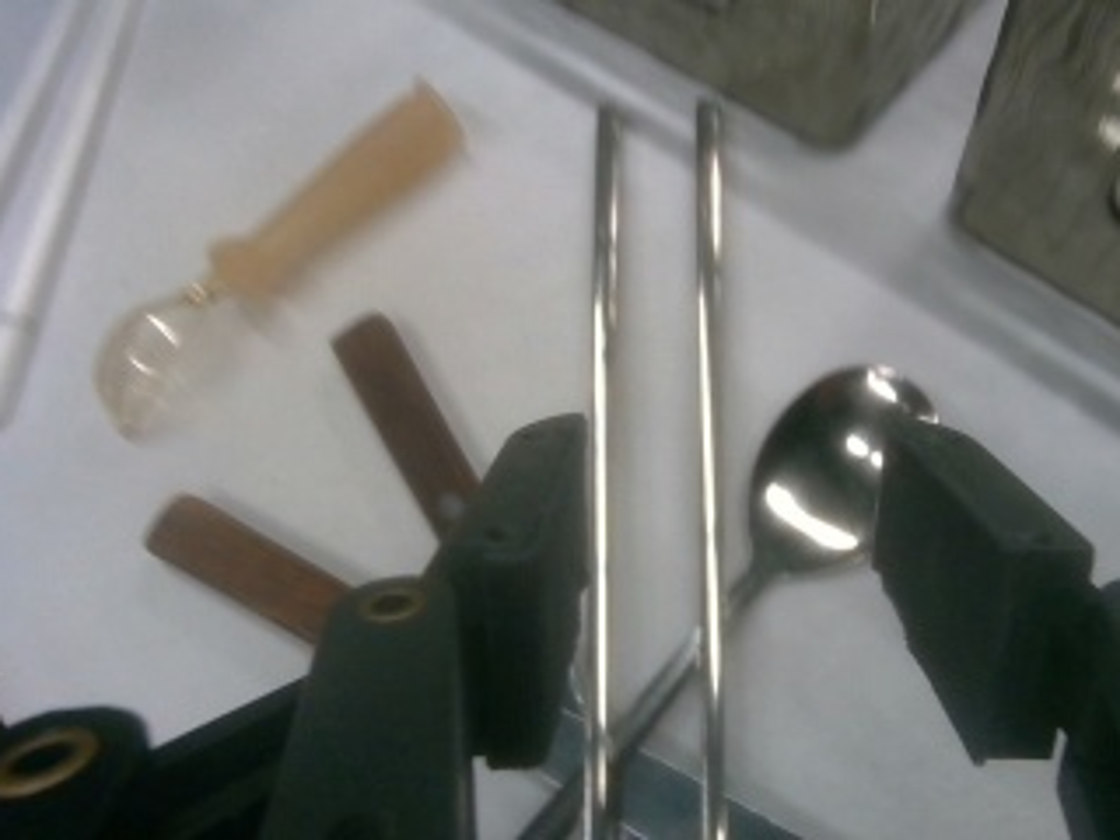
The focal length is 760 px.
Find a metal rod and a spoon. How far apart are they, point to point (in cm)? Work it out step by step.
Metal rod: at (708, 113), depth ≈ 22.2 cm
Spoon: at (411, 138), depth ≈ 21.6 cm
Difference in the image plane ≈ 8.6 cm
Depth difference = 22.2 − 21.6 = 0.6 cm
Distance = √(difference in the image plane² + depth difference²) = √(8.6² + 0.6²) = 8.6 cm
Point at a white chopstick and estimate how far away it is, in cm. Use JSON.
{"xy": [12, 341], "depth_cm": 22.3}
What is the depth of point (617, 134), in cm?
22.5
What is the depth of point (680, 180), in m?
0.216
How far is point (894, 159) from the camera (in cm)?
21.0
